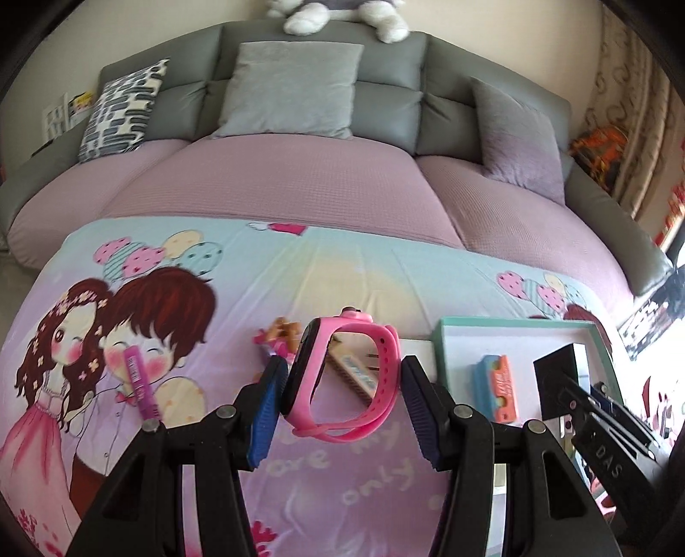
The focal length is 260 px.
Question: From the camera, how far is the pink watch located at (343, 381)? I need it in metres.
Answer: 0.216 m

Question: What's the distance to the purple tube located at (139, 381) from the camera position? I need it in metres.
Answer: 0.174 m

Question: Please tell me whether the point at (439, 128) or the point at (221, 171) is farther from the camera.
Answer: the point at (439, 128)

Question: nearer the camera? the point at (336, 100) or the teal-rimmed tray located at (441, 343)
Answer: the teal-rimmed tray located at (441, 343)

